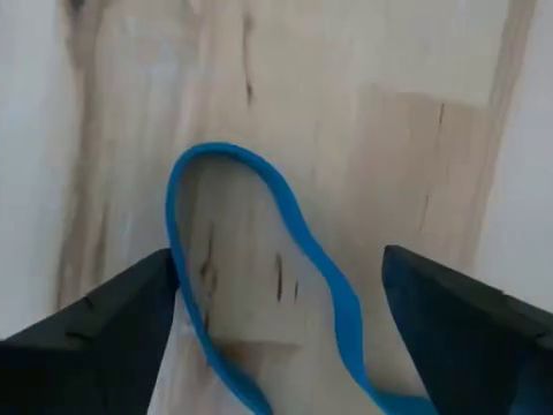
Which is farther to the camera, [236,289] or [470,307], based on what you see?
[236,289]

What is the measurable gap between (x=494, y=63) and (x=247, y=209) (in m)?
0.093

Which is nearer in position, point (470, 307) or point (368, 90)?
point (470, 307)

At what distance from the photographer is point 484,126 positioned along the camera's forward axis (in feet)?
0.415

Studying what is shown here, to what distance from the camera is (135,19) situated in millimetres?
100

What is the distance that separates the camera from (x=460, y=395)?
7.8 centimetres

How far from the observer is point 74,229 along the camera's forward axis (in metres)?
0.102

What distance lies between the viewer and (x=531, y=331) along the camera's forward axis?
0.066m

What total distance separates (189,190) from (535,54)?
0.120m

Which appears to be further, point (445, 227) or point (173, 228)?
point (445, 227)

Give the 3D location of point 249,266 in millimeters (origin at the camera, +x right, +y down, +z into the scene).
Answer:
(-9, 18, 115)

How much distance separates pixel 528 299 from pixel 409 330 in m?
0.070

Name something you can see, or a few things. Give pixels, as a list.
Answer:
- teal-blue rubber band [297,223]

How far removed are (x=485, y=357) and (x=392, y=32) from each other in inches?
3.65

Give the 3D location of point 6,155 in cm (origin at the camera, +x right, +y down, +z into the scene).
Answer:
(-7.4, -1.4, 9.6)

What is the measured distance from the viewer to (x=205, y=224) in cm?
11.1

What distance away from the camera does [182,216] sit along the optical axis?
10.9 centimetres

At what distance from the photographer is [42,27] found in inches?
3.74
